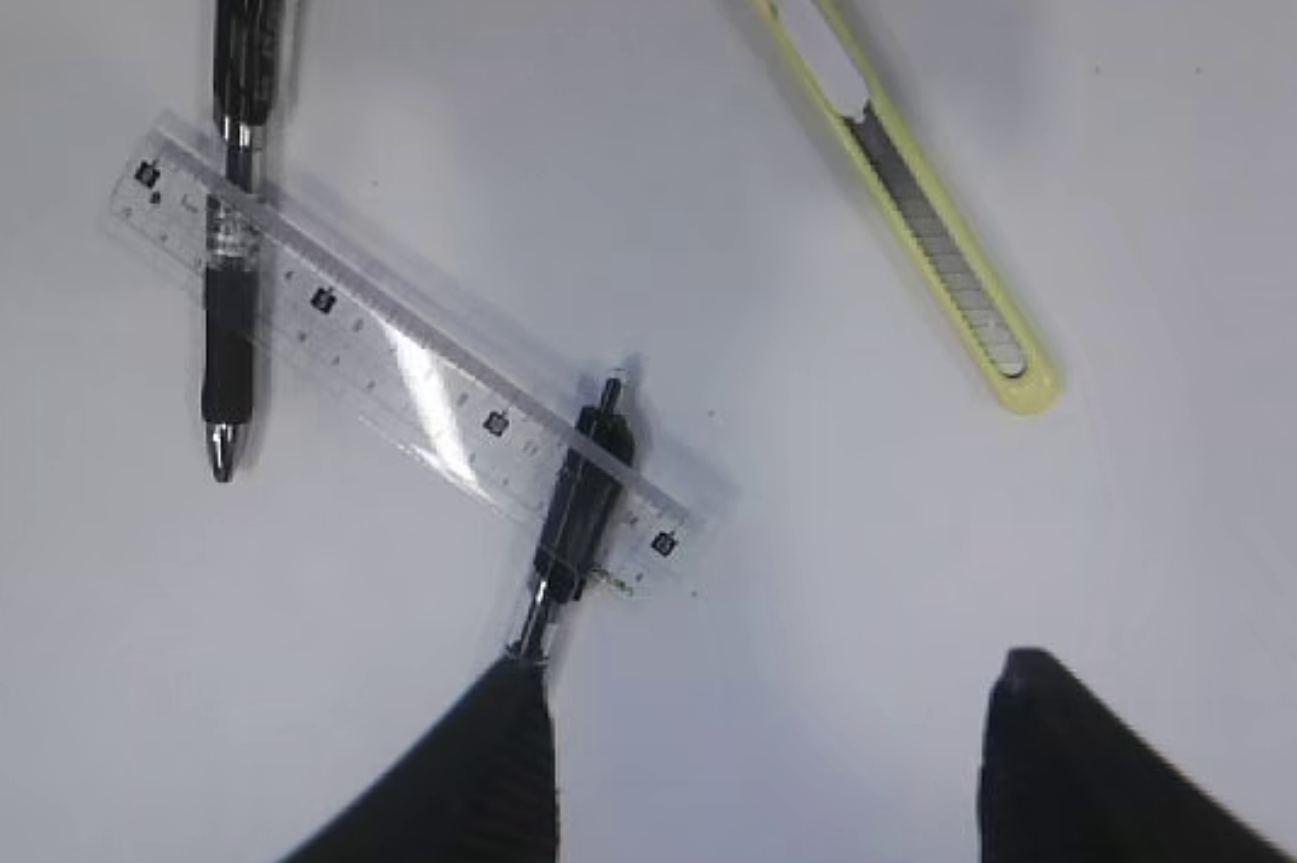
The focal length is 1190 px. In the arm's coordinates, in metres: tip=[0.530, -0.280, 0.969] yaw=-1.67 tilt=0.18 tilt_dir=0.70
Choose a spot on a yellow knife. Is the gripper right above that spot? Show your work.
Yellow knife: at (898, 197)
Spot straight below the gripper: (836, 331)
Gap right in the image ≈ 0.014 m
Gap up in the image ≈ 0.033 m
Image right, in the arm's axes = (cos(yaw), sin(yaw)) = (cos(-1.67), sin(-1.67)) = (-0.099, -0.995)
Image up, in the arm's axes = (-sin(yaw), cos(yaw)) = (0.995, -0.099)
Move = gap right · image right + gap up · image up = 0.014 · (-0.099, -0.995) + 0.033 · (0.995, -0.099) = (0.031, -0.017) m
Target = tip + move = (0.530, -0.280) + (0.031, -0.017) = (0.561, -0.297) m
Distance to move = √(0.031² + (-0.017)²) = 0.035 m
Lined up (within 0.02 m)? 0.035 ≥ 0.02, so no
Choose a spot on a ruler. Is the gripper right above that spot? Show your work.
Ruler: at (401, 379)
Spot straight below the gripper: (836, 331)
Gap right in the image ≈ -0.104 m
Gap up in the image ≈ -0.011 m
Image right, in the arm's axes = (cos(yaw), sin(yaw)) = (cos(-1.67), sin(-1.67)) = (-0.099, -0.995)
Image up, in the arm's axes = (-sin(yaw), cos(yaw)) = (0.995, -0.099)
Move = gap right · image right + gap up · image up = -0.104 · (-0.099, -0.995) + (-0.011) · (0.995, -0.099) = (-0.001, 0.105) m
Target = tip + move = (0.530, -0.280) + (-0.001, 0.105) = (0.529, -0.175) m
Distance to move = √((-0.001)² + 0.105²) = 0.105 m
Lined up (within 0.02 m)? 0.105 ≥ 0.02, so no
